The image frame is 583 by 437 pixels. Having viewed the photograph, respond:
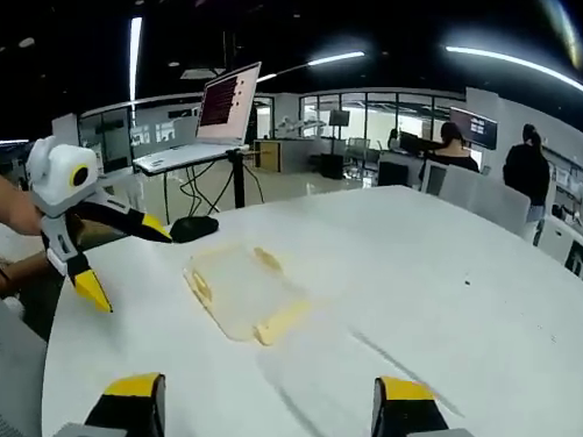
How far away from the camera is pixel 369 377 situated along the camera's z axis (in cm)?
18.1

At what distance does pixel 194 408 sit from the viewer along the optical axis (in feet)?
0.46

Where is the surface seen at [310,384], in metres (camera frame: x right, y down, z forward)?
(0.020, 0.140, 0.175)

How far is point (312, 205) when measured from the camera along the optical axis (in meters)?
0.65

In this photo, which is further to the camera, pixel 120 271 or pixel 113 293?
pixel 120 271

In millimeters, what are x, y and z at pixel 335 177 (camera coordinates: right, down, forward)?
(870, -824, 4736)

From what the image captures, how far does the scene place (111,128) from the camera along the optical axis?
419.8 cm

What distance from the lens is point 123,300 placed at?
25.8 cm

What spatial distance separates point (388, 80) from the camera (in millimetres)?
4726

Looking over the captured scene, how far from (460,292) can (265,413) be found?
0.33 metres

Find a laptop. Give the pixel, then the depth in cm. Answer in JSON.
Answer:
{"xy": [228, 108], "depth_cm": 64.5}

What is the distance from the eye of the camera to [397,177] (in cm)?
386.6

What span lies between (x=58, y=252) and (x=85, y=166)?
0.310ft

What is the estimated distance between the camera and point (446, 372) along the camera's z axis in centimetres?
17.6

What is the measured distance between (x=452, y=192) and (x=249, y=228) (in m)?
0.96

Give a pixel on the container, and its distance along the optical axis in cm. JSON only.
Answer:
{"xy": [240, 288], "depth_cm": 29.9}

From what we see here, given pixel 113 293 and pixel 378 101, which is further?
pixel 378 101

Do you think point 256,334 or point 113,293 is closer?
point 256,334

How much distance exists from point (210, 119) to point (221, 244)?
505mm
